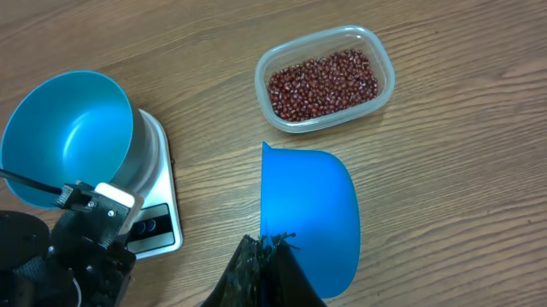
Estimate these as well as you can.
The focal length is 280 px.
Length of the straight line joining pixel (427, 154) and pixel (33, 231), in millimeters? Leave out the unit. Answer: 409
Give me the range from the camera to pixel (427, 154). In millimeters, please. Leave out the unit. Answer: 363
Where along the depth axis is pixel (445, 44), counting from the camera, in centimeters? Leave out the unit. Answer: 40.0
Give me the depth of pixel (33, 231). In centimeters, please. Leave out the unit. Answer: 18.4
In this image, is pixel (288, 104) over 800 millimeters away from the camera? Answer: No
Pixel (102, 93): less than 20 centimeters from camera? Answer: No
